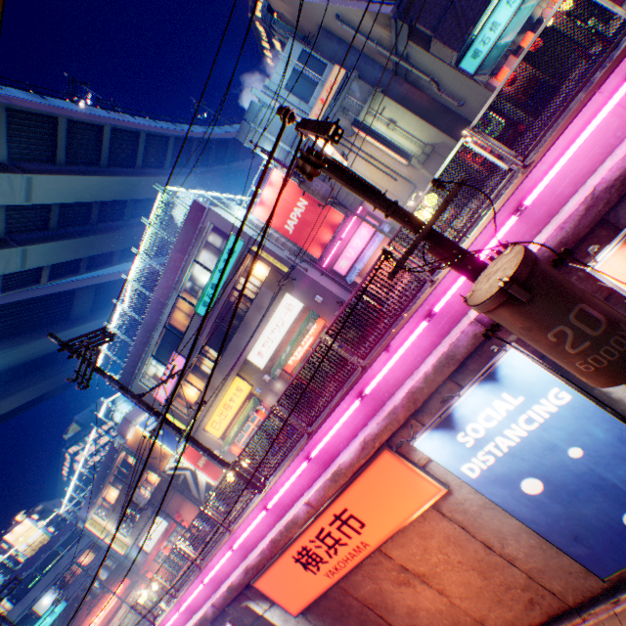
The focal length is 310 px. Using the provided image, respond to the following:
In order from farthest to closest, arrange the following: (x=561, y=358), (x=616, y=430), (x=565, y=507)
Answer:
(x=565, y=507) > (x=616, y=430) > (x=561, y=358)

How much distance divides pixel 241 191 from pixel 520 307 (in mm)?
50175

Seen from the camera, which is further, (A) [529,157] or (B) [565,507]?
(A) [529,157]

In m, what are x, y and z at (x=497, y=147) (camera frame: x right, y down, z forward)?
(3.28, -2.95, 5.56)

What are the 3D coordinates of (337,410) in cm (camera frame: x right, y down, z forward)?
(60, 235, 754)

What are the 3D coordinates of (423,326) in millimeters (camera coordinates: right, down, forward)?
(2200, 264, 6258)

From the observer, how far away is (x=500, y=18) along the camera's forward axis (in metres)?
12.7

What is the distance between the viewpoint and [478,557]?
23.9 ft

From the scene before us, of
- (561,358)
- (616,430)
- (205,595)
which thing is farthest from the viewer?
(205,595)

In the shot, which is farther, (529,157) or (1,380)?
(1,380)

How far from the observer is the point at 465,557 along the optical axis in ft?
24.3

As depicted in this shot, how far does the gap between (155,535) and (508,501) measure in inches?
1548

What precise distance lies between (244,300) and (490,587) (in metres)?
16.9

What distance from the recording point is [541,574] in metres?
7.02

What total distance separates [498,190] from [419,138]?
40.8ft

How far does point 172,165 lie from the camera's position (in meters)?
32.3

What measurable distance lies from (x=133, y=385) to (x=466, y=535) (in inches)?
937

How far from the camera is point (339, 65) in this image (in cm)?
1834

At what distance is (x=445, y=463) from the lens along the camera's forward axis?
611 centimetres

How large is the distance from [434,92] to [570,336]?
17.7 meters

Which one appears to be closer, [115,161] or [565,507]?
[565,507]

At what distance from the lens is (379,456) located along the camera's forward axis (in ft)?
23.2

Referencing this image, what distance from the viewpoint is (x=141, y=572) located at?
33469 millimetres
